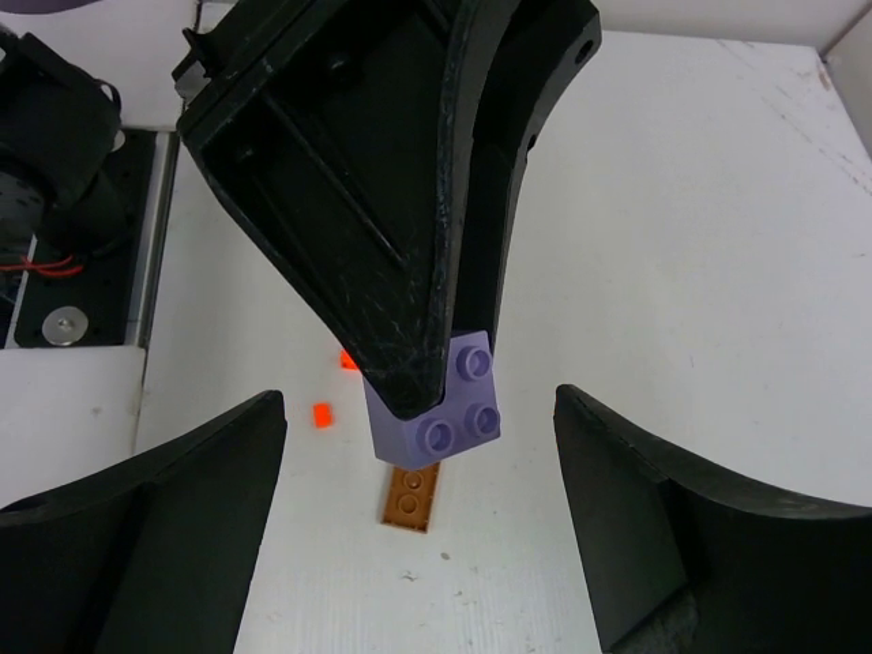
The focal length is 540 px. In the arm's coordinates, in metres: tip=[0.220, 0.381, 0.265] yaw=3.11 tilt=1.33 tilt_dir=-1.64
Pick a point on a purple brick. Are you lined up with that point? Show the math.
Purple brick: pixel (461, 423)
Going straight down, the gripper lands at: (419, 400)
Error right in the image ~ 0.012 m
Error up in the image ~ -0.006 m
Image right, in the arm's axes = (cos(yaw), sin(yaw)) = (cos(3.11), sin(3.11)) = (-1.000, 0.032)
Image up, in the arm's axes = (-sin(yaw), cos(yaw)) = (-0.032, -1.000)
Move = error right * image right + error up * image up = 0.012 * (-1.000, 0.032) + (-0.006) * (-0.032, -1.000) = (-0.012, 0.006) m
Goal = tip + move = (0.220, 0.381) + (-0.012, 0.006) = (0.208, 0.387) m
Length of the move = sqrt((-0.012)**2 + 0.006**2) = 0.013 m
Lined up (within 0.02 m)? 0.013 < 0.02, so yes
